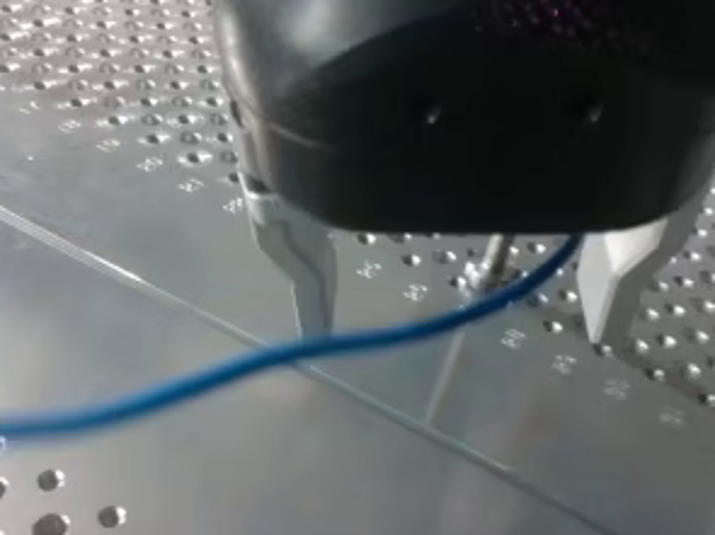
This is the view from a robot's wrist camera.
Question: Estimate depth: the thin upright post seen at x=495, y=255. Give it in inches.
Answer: I'd estimate 10.7 inches.

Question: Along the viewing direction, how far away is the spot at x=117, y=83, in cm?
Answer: 34.1 centimeters.

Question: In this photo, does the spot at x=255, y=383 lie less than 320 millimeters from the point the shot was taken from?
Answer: yes

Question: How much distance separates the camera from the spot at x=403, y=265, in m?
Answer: Depth: 0.282 meters.

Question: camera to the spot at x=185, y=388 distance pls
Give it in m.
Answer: About 0.226 meters from the camera.

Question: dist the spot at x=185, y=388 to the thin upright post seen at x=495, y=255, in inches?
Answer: About 4.7 inches apart.

